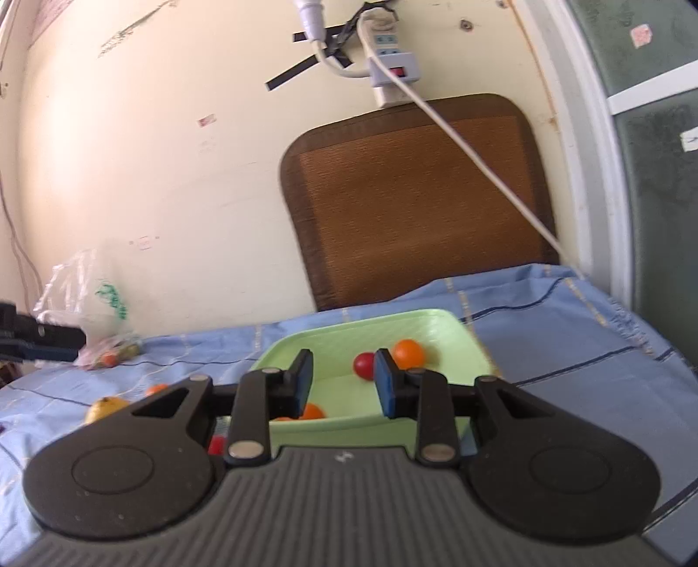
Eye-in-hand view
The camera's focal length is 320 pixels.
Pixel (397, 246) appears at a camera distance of 17.9in.
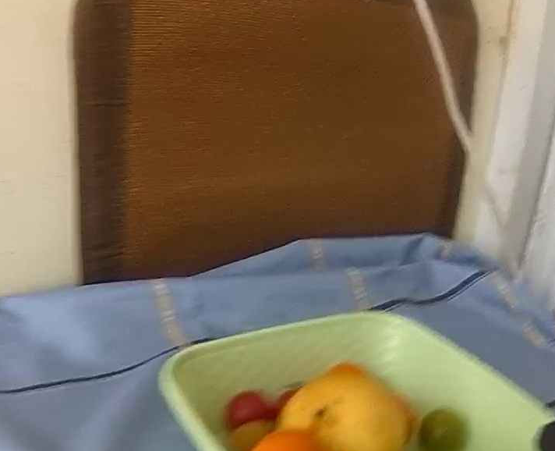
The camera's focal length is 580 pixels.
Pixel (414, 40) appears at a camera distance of 19.6in.
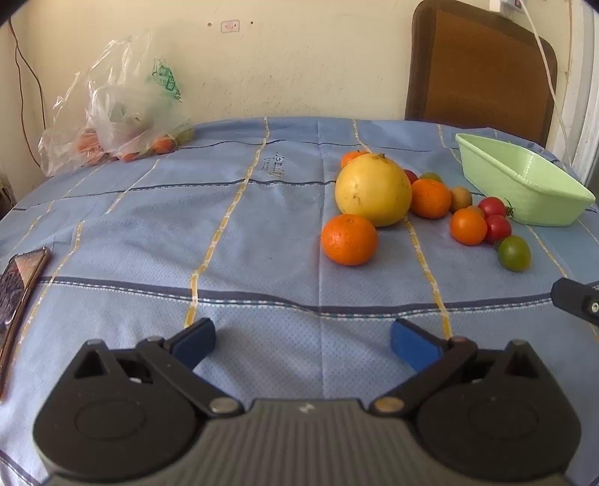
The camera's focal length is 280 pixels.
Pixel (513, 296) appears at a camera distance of 6.5in.
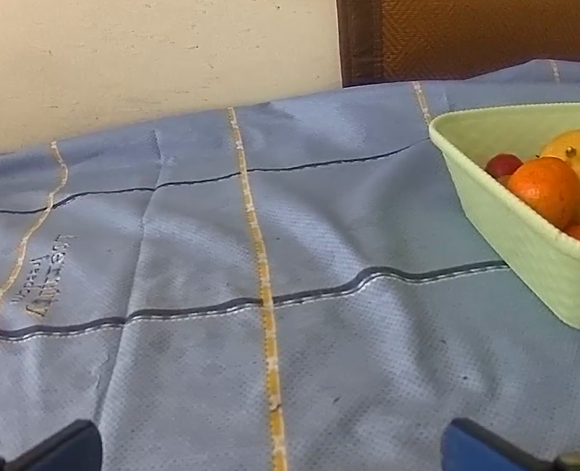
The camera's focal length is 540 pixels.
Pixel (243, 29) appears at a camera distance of 17.5in.
